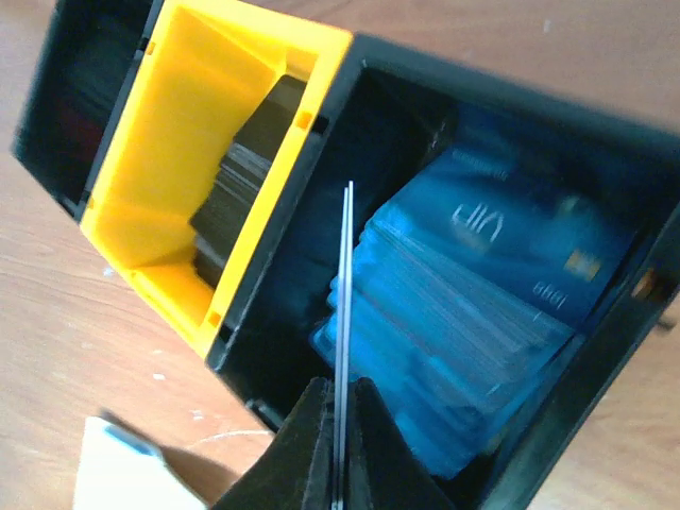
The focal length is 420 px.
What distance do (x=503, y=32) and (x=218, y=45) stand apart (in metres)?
0.145

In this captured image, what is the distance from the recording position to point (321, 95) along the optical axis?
0.501ft

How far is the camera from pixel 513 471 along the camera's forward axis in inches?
4.23

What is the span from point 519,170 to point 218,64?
0.550ft

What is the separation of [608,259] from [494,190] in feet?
0.169

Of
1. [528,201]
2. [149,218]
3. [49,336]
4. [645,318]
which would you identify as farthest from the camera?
[49,336]

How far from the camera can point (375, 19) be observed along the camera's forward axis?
23.4 centimetres

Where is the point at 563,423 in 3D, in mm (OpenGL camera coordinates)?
(56, -42, -102)

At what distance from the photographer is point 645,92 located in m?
0.165

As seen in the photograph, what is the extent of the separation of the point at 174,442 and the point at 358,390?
10.68 inches

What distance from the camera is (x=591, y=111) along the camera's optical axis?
0.107 meters

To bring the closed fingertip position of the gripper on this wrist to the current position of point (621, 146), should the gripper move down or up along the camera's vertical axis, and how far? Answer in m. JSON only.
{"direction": "up", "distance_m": 0.059}

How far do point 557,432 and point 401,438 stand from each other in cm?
6.1

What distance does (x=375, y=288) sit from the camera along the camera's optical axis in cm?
19.3

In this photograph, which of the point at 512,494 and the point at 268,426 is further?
the point at 268,426

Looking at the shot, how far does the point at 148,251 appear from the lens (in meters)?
0.258

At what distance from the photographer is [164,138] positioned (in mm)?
230

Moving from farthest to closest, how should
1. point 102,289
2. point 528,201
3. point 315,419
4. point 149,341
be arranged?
point 102,289, point 149,341, point 528,201, point 315,419

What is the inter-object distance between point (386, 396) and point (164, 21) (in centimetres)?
21.1

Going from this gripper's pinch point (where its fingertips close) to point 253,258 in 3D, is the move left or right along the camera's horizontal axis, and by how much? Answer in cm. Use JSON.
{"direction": "left", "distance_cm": 3.6}

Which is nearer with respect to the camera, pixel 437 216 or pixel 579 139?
pixel 579 139

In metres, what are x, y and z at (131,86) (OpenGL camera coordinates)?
(-0.109, 0.087, -0.216)

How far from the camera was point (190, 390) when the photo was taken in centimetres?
29.1

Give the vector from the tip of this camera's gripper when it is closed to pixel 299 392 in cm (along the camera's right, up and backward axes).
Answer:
(-2.2, -3.8, -11.4)

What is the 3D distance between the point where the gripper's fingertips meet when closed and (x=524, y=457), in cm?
5.2

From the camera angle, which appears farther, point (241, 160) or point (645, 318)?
point (241, 160)

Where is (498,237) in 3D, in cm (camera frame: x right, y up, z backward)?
(6.6, 0.6, -17.2)
